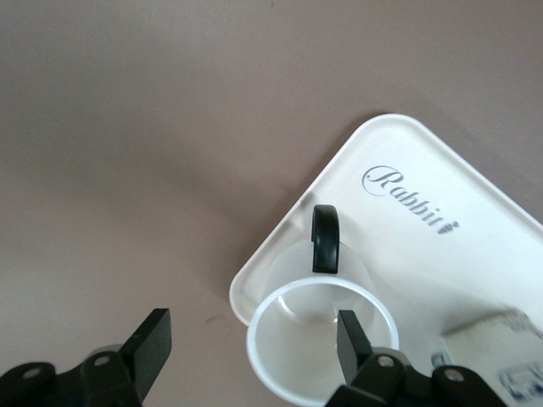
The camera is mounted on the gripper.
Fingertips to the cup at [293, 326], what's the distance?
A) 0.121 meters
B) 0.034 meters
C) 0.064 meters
A
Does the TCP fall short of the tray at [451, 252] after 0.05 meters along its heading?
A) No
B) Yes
B
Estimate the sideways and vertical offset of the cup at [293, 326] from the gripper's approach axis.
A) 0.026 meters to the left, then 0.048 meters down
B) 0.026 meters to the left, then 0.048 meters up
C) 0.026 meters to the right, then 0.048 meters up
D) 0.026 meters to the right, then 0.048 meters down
D
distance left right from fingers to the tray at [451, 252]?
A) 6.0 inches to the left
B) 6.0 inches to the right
B
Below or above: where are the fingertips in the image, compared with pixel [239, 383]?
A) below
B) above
B
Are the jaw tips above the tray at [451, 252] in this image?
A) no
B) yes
A
